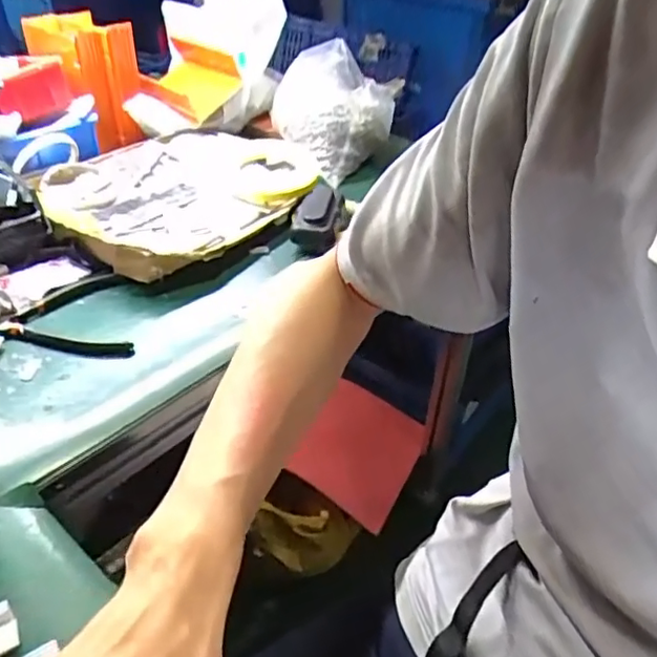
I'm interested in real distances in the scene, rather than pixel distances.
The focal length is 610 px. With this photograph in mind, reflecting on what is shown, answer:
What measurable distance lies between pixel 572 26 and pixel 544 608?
0.341 meters

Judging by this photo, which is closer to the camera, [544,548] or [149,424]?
[544,548]

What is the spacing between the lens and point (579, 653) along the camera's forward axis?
373mm

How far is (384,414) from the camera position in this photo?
1.378 metres

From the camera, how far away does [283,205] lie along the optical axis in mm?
705

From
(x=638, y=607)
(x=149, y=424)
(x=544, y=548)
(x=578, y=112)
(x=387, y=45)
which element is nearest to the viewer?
(x=578, y=112)

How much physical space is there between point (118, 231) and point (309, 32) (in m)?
1.221

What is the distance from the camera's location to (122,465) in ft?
1.596

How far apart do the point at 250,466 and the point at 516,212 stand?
178 mm

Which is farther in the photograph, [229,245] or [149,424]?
[229,245]

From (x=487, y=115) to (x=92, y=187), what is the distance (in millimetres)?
538

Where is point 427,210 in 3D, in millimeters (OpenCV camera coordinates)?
(54, -65, 335)

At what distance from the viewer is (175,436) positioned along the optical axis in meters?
0.524

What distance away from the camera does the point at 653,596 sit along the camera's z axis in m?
0.338

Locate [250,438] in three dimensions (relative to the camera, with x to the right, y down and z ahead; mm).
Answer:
(-39, 55, 306)

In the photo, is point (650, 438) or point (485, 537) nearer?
point (650, 438)

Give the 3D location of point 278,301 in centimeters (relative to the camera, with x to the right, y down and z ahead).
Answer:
(-5.2, -2.8, 63.7)

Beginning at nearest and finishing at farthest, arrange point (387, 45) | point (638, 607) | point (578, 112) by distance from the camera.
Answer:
point (578, 112) < point (638, 607) < point (387, 45)

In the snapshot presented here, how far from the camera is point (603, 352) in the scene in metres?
0.300

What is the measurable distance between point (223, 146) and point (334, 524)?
69.7cm

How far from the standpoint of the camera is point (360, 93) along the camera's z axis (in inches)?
30.89

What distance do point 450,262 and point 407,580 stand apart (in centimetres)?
32.4

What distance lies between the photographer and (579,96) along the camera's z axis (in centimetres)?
26.8
